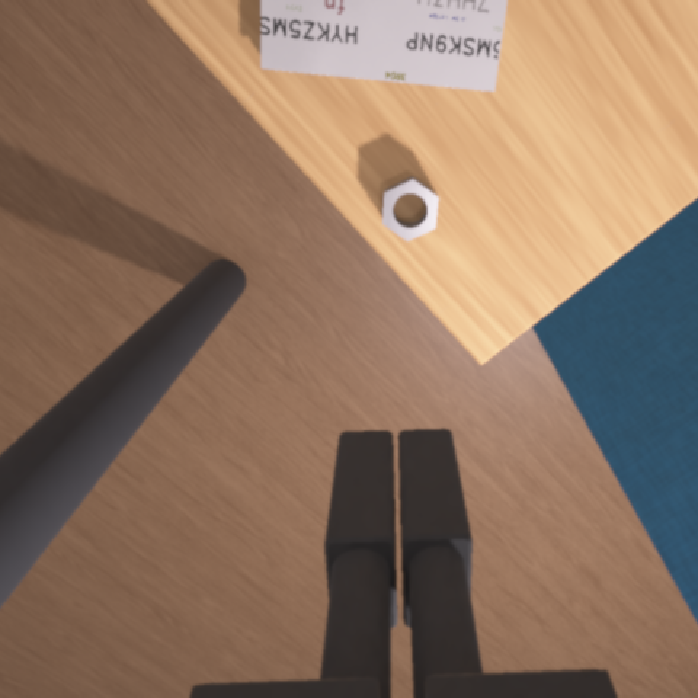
What lateral offset do the fingertips have to make up to be aligned with the nut at pixel (410, 227)?
Answer:
Right 0.5 inches.
In the image, to point at the spot at (399, 89), up or down for the end effector?
a: down
b: up
Answer:
b
Need the left-right offset of the spot at (368, 227) wrt the fingertips.
Answer:
Left 0.5 inches.
how much further forward from the gripper tips to the nut at pixel (410, 227)
a: 16.0 inches
b: 7.8 inches
c: 5.4 inches
d: 11.2 inches
Answer:
d
In the end effector's frame, what is the left/right and up/down move toward the spot at (432, 63)?
a: left 1.0 inches, up 2.8 inches
b: right 1.0 inches, up 2.8 inches
c: left 1.0 inches, down 2.8 inches
d: right 1.0 inches, down 2.8 inches
Answer:
b
